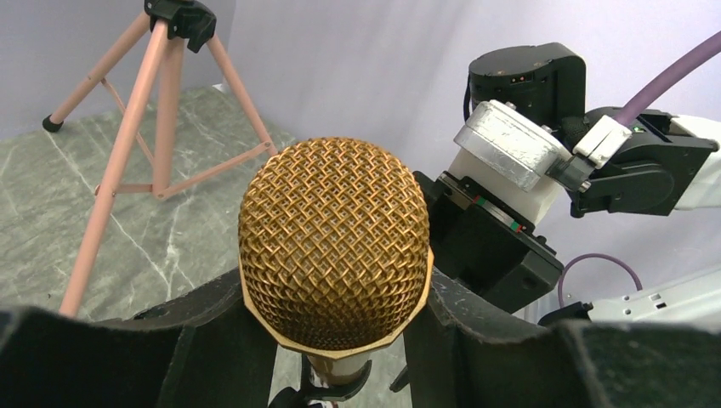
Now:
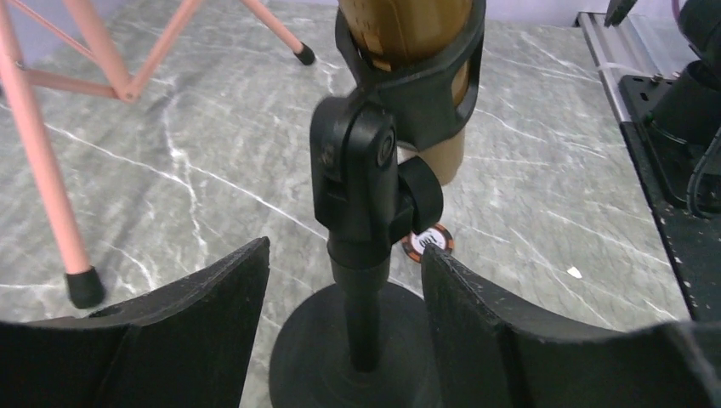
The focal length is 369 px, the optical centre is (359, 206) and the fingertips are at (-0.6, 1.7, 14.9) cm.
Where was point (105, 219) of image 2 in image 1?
[93, 288]
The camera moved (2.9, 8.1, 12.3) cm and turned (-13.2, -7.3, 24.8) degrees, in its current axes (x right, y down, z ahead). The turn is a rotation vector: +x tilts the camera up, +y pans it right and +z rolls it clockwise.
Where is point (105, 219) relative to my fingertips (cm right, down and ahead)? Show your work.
In image 1: (93, 288)
Lens distortion: small
Corrected for the turn = (93, 288) rotated by (13.2, 7.3, -24.8) degrees = (202, 283)
Shift in x = 202 − 105 = 97 px
Pixels from centre = 202 − 359 = -157 px
Depth = (focal length × move right − pixels from centre × move ahead) ÷ shift = (369 × 2.9 − (-157) × 12.3) ÷ 97 = (1070.1 − (-1931.1)) ÷ 97 = 3001.2 ÷ 97 = 30.9 cm
Right of the camera ≈ -21.6 cm
Down from the camera ≈ 1.1 cm
Offset = (right, down, depth) − fingertips = (-21.6, 1.1, 30.9) − (-0.6, 1.7, 14.9) = (-21.0, -0.6, 16.0) cm
Between the fingers? no
